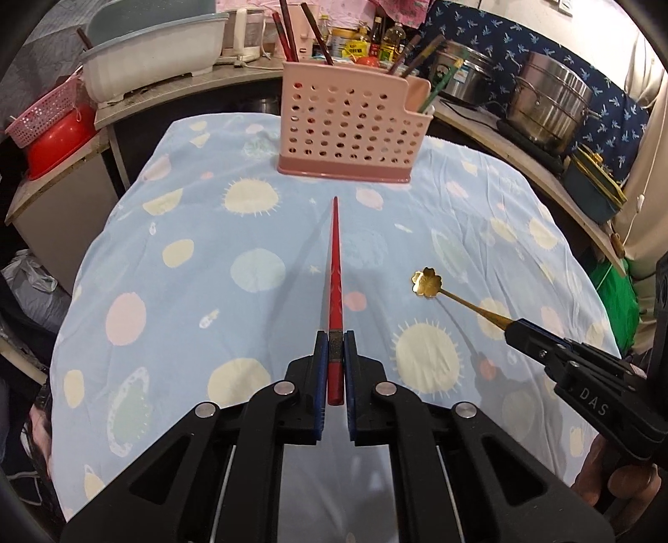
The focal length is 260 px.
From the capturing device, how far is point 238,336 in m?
0.182

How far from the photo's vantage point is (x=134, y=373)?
0.140 metres

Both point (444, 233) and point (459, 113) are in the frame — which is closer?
point (444, 233)

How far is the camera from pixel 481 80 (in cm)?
67.8

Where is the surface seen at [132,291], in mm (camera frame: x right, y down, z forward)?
(-178, 18, 178)

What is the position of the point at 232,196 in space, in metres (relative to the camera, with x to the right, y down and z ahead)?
(-0.114, -0.084, 0.267)

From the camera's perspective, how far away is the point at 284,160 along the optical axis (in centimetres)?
30.6

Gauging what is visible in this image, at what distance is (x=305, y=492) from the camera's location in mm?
119

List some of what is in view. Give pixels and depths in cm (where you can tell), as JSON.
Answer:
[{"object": "white tub", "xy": [154, 56]}, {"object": "red bowl", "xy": [57, 138]}, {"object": "pink perforated utensil basket", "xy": [351, 124], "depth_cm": 26.5}, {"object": "red chopstick", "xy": [335, 267]}, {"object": "light blue patterned cloth", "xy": [251, 267], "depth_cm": 22.0}, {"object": "spoon", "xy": [427, 283], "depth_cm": 23.6}]

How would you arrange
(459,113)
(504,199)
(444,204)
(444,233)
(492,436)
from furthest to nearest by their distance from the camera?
1. (459,113)
2. (504,199)
3. (444,204)
4. (444,233)
5. (492,436)

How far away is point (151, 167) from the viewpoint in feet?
0.919

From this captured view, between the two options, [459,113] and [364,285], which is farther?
[459,113]

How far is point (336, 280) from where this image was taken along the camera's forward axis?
0.533 feet

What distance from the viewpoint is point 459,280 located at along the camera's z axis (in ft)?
0.819

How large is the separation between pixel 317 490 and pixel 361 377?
111 mm

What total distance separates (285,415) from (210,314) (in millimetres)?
144

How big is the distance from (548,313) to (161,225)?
0.462 metres

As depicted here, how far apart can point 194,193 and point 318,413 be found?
27.9cm
